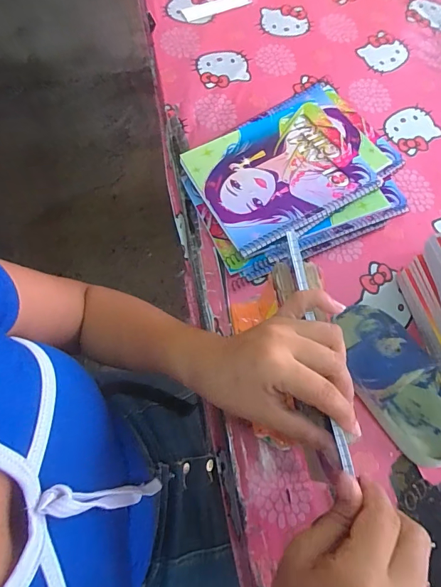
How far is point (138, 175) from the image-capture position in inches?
68.03

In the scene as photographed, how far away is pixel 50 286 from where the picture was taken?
1.209ft

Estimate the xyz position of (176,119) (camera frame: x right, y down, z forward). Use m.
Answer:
(-0.063, -0.248, 0.565)

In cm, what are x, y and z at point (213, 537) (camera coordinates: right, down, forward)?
(-1.0, 33.3, 54.2)

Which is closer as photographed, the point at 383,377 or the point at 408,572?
the point at 408,572

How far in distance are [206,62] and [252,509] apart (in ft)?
1.978

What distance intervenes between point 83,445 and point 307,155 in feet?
1.318

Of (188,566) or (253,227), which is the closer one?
(253,227)

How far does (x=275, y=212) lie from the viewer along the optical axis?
45.6 centimetres

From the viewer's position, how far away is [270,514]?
0.386 m

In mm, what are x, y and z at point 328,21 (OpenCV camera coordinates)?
(180, -451, 659)

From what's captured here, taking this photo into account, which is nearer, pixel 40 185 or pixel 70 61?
pixel 40 185

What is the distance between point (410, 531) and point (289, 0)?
76.4cm

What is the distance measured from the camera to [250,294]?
46.1 centimetres

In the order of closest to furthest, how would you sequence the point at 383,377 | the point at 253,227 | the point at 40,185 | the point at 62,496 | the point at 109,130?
the point at 62,496 < the point at 383,377 < the point at 253,227 < the point at 40,185 < the point at 109,130

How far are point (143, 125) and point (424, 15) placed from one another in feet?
4.068

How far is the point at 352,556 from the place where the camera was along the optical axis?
0.679ft

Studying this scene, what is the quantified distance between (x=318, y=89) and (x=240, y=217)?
23.1cm

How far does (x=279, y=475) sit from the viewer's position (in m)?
0.399

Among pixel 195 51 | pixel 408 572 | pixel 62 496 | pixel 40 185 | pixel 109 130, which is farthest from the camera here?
pixel 109 130

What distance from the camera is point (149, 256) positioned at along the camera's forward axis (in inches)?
58.81

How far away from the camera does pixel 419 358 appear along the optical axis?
393mm

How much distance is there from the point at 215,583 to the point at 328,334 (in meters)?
0.432
